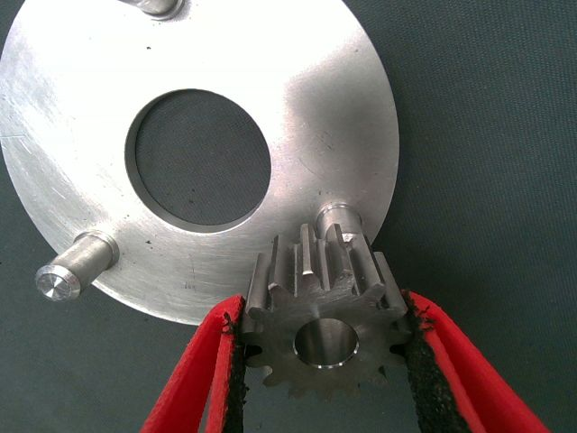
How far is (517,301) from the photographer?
146 millimetres

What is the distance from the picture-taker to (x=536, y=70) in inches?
4.35

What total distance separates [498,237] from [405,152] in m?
0.053

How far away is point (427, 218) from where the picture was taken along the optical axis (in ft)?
0.429

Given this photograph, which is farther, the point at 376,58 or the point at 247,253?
the point at 247,253

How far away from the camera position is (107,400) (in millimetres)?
175

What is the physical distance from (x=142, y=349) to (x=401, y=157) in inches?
5.53

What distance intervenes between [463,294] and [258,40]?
125 mm

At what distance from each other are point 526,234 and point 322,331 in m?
0.097

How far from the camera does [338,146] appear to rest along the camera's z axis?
0.115m

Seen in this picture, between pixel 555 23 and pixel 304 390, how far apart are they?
0.429ft

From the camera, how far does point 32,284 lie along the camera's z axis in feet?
0.482

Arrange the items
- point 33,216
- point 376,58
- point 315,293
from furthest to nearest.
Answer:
1. point 33,216
2. point 376,58
3. point 315,293

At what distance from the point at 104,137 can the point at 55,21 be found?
35 millimetres

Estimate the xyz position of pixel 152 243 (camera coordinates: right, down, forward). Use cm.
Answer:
(-5.2, 0.8, 13.0)

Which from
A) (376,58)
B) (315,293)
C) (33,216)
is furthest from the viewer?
(33,216)

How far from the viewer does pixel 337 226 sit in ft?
0.304

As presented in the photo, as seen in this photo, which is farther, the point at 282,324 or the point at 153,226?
the point at 153,226

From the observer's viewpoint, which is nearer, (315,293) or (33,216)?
(315,293)

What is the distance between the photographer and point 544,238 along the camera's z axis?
0.439ft

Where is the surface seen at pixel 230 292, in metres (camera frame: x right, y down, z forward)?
(-0.024, 0.027, 0.137)

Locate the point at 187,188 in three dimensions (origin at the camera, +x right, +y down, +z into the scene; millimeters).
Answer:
(-38, -13, 128)

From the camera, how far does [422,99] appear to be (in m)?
0.114
